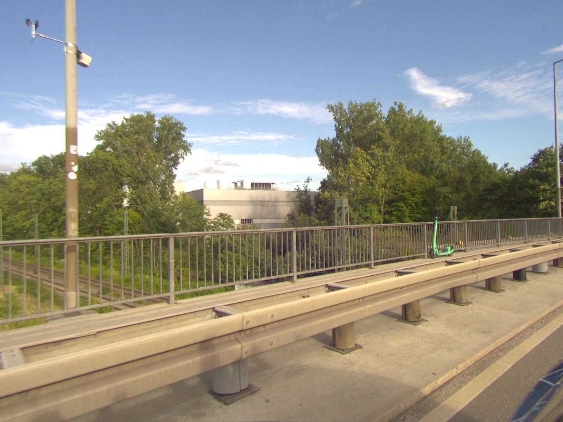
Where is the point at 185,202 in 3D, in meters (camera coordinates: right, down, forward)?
(-15.15, -1.25, 54.95)

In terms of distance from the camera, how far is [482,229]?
1213 centimetres

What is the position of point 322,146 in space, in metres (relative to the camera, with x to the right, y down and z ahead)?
(9.03, -13.74, 77.29)

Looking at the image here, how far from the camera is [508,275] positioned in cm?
740

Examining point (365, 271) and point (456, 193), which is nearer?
point (365, 271)

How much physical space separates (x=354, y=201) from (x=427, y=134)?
30664mm

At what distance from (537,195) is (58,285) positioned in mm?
65899

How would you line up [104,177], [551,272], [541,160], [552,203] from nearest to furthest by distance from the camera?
[551,272] < [552,203] < [541,160] < [104,177]

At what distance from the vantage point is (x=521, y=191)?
4231cm

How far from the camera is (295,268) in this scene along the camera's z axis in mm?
38467

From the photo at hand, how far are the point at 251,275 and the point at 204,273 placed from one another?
12408 mm

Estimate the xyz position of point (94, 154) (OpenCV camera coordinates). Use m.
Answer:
(-40.45, -11.64, 74.03)

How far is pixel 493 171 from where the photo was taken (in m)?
49.9

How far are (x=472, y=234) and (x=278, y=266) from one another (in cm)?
3022

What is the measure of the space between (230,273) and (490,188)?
127ft

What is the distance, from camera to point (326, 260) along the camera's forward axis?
24.3 ft

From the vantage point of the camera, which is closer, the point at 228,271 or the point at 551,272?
the point at 551,272

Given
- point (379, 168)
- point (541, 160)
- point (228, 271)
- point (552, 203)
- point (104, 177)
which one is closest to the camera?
point (552, 203)

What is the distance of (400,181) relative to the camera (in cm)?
5262

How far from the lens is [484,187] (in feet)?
176

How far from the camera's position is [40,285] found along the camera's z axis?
50.5m

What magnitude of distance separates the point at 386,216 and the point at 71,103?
50.8 metres
